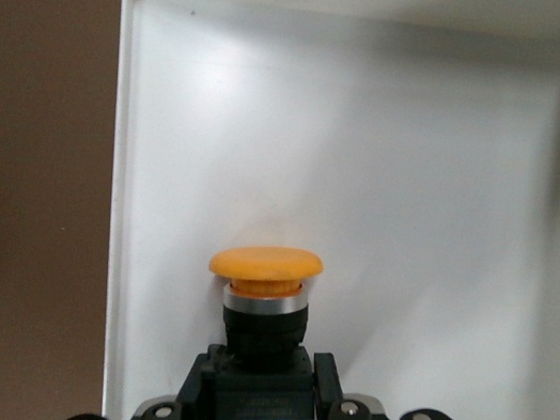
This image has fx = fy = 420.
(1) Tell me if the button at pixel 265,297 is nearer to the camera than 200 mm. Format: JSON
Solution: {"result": true}
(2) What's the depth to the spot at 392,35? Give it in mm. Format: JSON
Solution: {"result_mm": 163}
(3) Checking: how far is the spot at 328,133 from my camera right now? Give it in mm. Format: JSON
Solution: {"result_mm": 162}
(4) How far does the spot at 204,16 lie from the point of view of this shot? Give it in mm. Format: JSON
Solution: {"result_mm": 157}
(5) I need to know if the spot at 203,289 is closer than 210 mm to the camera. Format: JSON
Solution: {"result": true}
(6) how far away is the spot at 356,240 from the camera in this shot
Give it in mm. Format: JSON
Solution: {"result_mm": 163}
